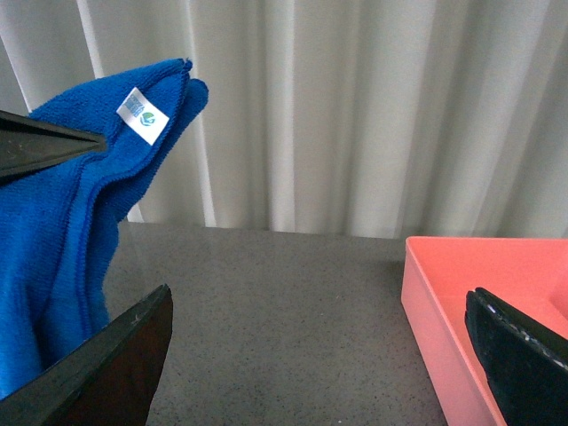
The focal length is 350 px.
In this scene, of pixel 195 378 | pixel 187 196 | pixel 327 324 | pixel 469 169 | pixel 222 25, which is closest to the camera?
pixel 195 378

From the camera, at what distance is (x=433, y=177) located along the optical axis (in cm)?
65.8

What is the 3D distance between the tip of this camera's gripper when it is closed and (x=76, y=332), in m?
0.113

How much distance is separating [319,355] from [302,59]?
42.4 centimetres

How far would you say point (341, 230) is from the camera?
718mm

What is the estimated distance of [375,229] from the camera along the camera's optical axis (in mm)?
682

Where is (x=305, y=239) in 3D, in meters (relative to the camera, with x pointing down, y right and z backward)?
(0.041, 0.041, -0.675)

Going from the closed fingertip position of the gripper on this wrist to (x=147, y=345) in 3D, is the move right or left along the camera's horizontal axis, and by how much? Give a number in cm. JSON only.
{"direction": "left", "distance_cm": 4.1}

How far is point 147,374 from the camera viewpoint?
0.284 ft

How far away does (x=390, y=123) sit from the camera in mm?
579

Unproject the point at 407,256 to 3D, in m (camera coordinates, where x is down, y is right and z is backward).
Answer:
(0.053, 0.167, -0.477)

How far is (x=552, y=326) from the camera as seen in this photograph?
471 mm

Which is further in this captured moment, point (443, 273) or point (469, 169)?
point (469, 169)

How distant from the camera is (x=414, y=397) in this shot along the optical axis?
0.385 m

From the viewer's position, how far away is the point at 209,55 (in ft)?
1.819

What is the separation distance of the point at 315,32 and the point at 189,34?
0.192m

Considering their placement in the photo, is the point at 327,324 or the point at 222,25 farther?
the point at 222,25

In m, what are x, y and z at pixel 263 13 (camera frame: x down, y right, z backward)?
(-0.315, -0.033, -0.542)

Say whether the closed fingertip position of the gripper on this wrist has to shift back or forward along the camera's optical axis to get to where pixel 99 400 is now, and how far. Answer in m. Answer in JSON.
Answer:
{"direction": "back", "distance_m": 0.031}

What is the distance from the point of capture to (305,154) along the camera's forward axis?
0.614 meters

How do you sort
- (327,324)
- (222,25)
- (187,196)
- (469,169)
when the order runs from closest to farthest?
(327,324) < (222,25) < (469,169) < (187,196)

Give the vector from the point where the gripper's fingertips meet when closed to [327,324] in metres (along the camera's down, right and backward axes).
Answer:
(0.123, 0.051, -0.381)

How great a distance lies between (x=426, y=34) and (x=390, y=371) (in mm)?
461

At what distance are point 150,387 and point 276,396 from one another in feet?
1.114

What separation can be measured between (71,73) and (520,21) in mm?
715

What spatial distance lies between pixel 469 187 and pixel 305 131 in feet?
0.989
